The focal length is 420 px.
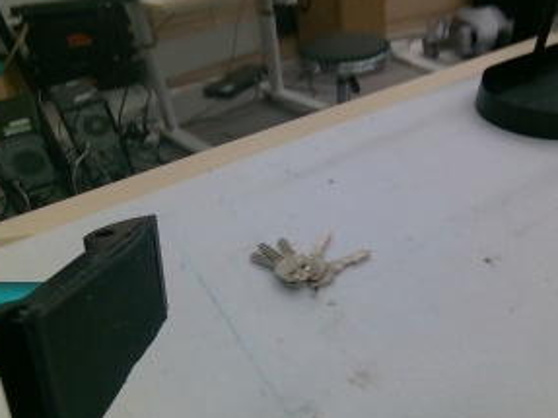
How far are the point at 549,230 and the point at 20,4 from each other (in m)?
2.798

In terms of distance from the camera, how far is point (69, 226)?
1.240ft

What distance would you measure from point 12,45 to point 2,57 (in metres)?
0.094

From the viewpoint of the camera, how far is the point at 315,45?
4.503 ft

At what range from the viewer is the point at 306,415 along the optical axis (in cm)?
21.5

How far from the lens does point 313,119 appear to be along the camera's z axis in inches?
21.17

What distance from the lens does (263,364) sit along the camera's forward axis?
0.796 ft

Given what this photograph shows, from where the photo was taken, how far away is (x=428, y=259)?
0.951 feet

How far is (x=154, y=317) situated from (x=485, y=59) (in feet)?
2.324

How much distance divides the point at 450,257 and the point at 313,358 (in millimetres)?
123

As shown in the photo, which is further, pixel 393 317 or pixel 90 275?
pixel 393 317

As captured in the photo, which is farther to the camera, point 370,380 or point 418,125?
point 418,125

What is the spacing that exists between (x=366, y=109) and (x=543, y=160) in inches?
9.21

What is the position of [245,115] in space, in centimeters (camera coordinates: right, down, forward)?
(-15.3, -44.9, 205.9)

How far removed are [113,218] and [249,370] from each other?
204mm

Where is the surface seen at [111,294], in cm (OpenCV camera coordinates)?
(-2.8, 1.4, 7.3)

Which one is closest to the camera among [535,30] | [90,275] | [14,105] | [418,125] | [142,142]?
[90,275]

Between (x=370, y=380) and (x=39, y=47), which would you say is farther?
(x=39, y=47)

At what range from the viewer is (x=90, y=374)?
0.219 ft

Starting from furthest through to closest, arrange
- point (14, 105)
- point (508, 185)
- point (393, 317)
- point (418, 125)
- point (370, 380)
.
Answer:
point (14, 105) → point (418, 125) → point (508, 185) → point (393, 317) → point (370, 380)

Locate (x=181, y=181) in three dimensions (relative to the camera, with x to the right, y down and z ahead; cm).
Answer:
(-9.9, -2.8, 44.9)

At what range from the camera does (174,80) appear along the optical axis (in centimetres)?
192.1

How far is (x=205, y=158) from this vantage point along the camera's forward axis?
0.487m
